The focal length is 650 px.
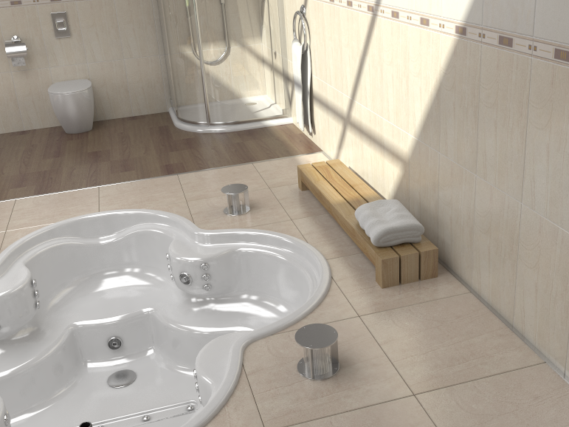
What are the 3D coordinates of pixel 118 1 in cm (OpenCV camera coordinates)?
(-137, -175, 537)

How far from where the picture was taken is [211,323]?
335 centimetres

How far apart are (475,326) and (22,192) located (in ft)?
9.78

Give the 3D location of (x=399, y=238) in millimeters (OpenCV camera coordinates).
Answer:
(493, 105, 2801)

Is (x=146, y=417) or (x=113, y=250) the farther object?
(x=113, y=250)

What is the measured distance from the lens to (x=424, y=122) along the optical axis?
2.89m

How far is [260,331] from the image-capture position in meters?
2.52

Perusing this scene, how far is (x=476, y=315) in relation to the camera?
8.35 ft

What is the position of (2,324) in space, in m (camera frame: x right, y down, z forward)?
(-1.33, 0.53, 3.13)

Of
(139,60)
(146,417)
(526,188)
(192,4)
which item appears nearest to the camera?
(526,188)

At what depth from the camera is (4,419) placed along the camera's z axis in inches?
91.4

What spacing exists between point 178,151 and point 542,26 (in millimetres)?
3167

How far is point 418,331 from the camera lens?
2476 millimetres

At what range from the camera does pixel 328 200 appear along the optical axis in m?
3.34

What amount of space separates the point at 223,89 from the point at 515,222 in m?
3.13

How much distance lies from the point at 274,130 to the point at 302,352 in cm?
288

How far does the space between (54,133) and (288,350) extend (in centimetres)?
374

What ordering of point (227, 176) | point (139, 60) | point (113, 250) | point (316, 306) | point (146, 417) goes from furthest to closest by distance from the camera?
point (139, 60), point (227, 176), point (113, 250), point (146, 417), point (316, 306)

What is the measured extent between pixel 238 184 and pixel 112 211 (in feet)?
2.40

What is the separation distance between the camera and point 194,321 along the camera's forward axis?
3377mm

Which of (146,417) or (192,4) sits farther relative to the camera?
(192,4)

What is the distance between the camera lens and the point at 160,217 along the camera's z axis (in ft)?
12.0

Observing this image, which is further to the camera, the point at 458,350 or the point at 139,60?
the point at 139,60
